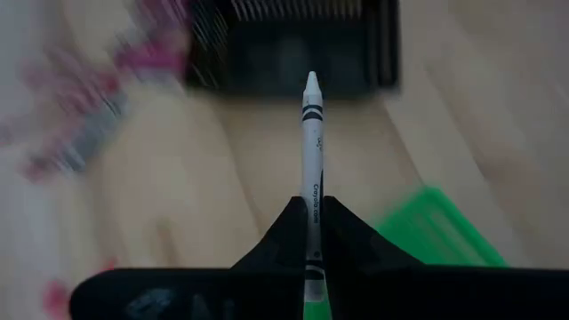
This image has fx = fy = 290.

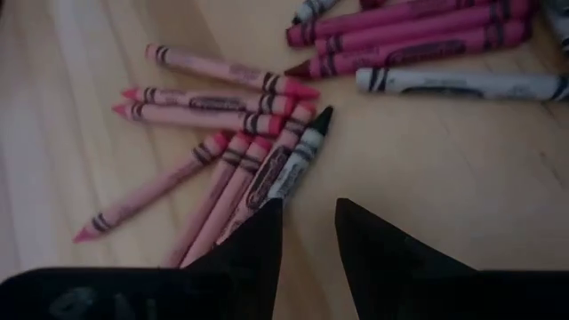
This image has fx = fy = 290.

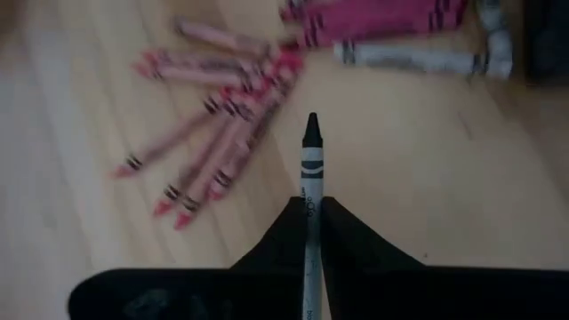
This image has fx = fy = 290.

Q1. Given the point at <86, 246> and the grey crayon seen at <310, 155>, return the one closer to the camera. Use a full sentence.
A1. For the point at <86, 246> versus the grey crayon seen at <310, 155>, closer to the camera is the grey crayon seen at <310, 155>.

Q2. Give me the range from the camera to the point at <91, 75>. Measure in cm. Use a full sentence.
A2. From the viewpoint of this photo, the point at <91, 75> is 19.5 centimeters away.

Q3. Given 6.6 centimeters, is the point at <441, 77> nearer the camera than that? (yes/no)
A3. No

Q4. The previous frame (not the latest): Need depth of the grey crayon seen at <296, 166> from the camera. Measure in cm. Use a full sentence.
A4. The distance from the camera to the grey crayon seen at <296, 166> is 11.6 centimeters.

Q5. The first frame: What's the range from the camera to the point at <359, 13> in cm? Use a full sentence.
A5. The scene depth at the point at <359, 13> is 26.1 centimeters.

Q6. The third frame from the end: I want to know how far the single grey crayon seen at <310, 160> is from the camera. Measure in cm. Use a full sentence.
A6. The picture puts the single grey crayon seen at <310, 160> at a depth of 10.8 centimeters.

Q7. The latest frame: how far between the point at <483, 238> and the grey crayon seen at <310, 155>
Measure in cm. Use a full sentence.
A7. Between the point at <483, 238> and the grey crayon seen at <310, 155>, the distance is 9.8 centimeters.

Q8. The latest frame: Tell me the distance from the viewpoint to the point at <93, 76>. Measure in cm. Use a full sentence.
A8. The camera is separated from the point at <93, 76> by 19.4 centimeters.

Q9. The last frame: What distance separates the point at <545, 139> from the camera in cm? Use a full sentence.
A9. The z-distance from the camera to the point at <545, 139> is 13.1 centimeters.

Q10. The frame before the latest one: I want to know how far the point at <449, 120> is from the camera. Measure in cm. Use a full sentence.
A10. The camera sees the point at <449, 120> at a depth of 10.9 centimeters.

